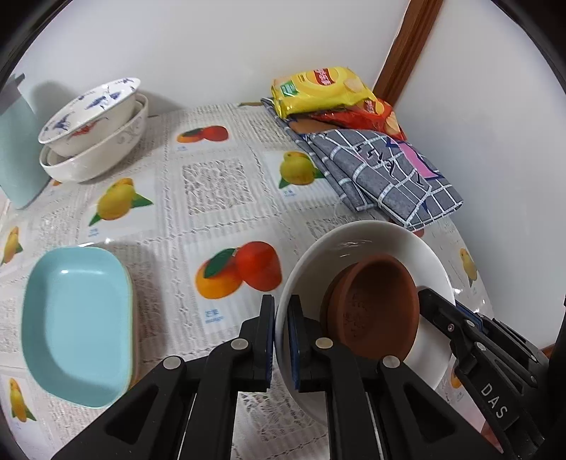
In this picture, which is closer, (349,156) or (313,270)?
(313,270)

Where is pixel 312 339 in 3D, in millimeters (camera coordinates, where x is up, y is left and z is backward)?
(-38, -13, -82)

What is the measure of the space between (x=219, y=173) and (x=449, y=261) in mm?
370

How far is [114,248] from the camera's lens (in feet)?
0.606

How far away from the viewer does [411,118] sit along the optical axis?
439mm

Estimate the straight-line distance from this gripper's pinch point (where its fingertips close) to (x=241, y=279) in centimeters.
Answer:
8.0

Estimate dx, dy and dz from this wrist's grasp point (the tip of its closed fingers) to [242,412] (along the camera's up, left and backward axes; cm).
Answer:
(-10.6, 3.1, -1.3)

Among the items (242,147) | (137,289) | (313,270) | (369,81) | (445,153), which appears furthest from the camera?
(369,81)

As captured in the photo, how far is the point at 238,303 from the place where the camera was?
7.54 inches

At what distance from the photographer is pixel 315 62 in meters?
0.356

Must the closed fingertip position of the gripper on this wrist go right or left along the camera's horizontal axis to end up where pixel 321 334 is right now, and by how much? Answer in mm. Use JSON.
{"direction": "right", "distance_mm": 18}

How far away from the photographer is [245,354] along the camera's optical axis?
7.3 centimetres

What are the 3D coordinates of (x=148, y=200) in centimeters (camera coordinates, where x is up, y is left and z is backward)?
(5.4, 15.5, -22.0)

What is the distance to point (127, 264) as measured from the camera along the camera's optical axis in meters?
0.181

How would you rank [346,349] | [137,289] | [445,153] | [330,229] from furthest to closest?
[445,153] > [330,229] > [137,289] > [346,349]

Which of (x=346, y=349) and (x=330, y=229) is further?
(x=330, y=229)

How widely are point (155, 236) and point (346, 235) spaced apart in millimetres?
190

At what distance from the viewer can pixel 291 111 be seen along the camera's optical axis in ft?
1.066

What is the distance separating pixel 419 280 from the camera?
130mm

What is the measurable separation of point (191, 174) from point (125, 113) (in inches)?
5.51

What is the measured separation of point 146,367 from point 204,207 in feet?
0.583

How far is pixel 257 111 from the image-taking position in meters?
0.367

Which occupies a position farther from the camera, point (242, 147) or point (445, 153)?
point (445, 153)

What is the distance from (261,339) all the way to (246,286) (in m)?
0.121

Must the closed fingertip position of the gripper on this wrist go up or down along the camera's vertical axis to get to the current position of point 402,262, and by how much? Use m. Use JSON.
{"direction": "up", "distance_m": 0.024}

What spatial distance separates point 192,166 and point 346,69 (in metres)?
0.338

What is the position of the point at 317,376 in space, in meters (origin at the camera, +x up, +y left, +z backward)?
(-0.046, -0.013, -0.066)
